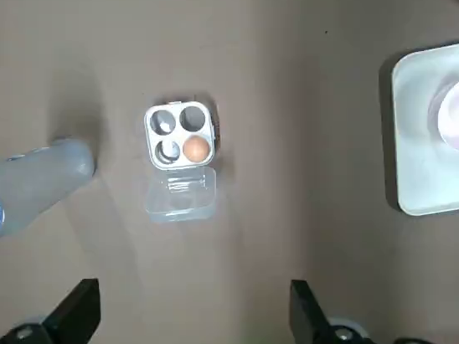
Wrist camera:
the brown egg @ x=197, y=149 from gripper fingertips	13.7in
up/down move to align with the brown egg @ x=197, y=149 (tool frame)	2.1in up
